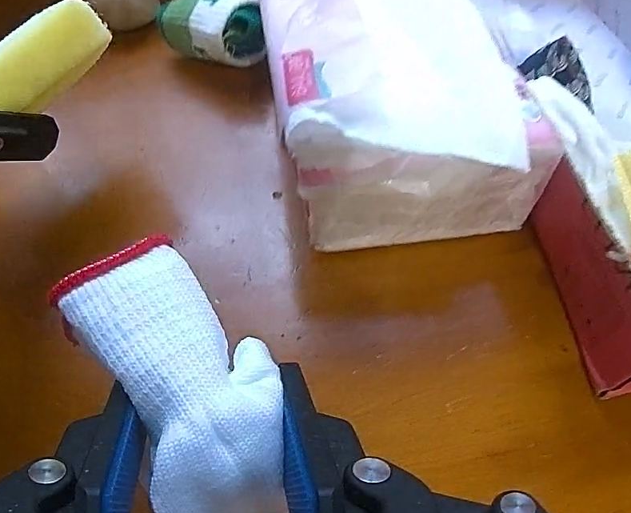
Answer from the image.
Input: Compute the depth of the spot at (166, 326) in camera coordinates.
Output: 10.1 centimeters
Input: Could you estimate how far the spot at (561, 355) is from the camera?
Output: 17.8 centimeters
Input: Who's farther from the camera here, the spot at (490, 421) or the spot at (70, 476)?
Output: the spot at (490, 421)
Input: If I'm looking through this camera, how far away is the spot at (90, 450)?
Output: 7.9 centimeters
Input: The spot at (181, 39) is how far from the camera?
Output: 24.3 centimeters
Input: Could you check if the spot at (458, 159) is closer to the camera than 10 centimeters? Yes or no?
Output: no
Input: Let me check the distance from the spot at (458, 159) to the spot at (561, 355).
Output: 9.3 centimeters
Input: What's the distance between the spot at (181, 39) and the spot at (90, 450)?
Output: 22.8 centimeters
